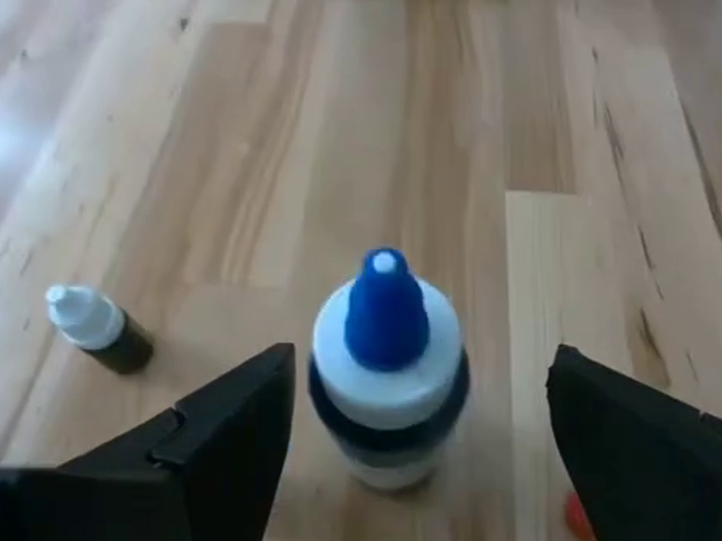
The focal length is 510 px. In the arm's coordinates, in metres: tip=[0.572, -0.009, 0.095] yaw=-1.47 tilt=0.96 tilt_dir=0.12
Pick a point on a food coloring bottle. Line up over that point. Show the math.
Food coloring bottle: pixel (387, 382)
Spot straight below the gripper: (431, 372)
Gap right in the picture ≈ -0.009 m
Gap up in the picture ≈ -0.010 m
Picture right, in the arm's axes = (cos(yaw), sin(yaw)) = (cos(-1.47), sin(-1.47)) = (0.101, -0.995)
Picture up, in the arm's axes = (-sin(yaw), cos(yaw)) = (0.995, 0.101)
Move = gap right × picture right + gap up × picture up = -0.009 × (0.101, -0.995) + (-0.010) × (0.995, 0.101) = (-0.011, 0.008) m
Target = tip + move = (0.572, -0.009) + (-0.011, 0.008) = (0.561, -0.001) m
Length of the move = √((-0.011)² + 0.008²) = 0.014 m
Lined up already (within 0.02 m)? 0.014 < 0.02, so yes
